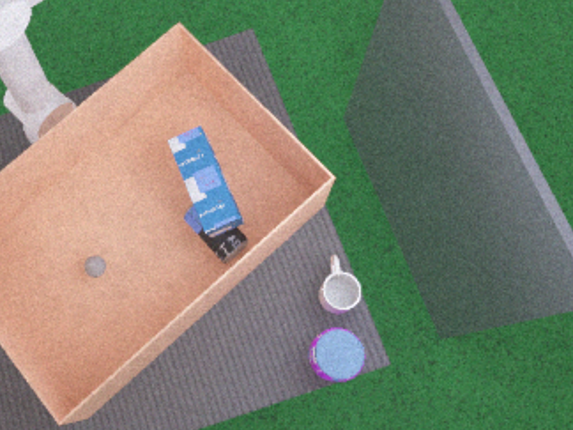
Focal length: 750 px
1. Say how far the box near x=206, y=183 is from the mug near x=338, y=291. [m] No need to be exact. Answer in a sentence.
Going straight from the box near x=206, y=183 to the mug near x=338, y=291 covers 0.3 meters.
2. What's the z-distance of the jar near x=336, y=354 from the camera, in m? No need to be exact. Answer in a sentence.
Looking through the camera, the jar near x=336, y=354 is about 1.3 meters away.
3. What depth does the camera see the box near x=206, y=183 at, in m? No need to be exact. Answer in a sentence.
The box near x=206, y=183 lies at roughly 1.4 meters from the camera.
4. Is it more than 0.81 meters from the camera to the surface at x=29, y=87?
Yes
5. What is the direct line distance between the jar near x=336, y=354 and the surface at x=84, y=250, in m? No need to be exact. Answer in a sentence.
A straight line from the jar near x=336, y=354 to the surface at x=84, y=250 would be 0.5 meters long.
